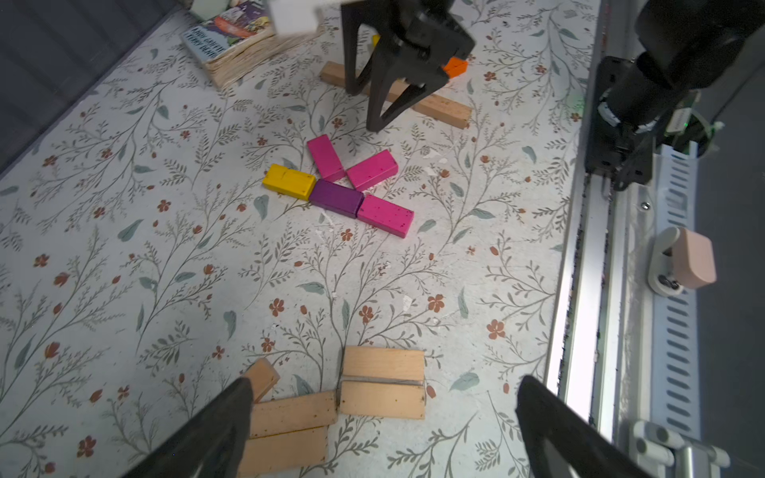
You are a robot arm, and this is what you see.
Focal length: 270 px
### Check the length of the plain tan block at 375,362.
End to end, the plain tan block at 375,362 spans about 74 mm.

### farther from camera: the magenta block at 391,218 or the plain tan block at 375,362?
As for the magenta block at 391,218 and the plain tan block at 375,362, the farther away is the magenta block.

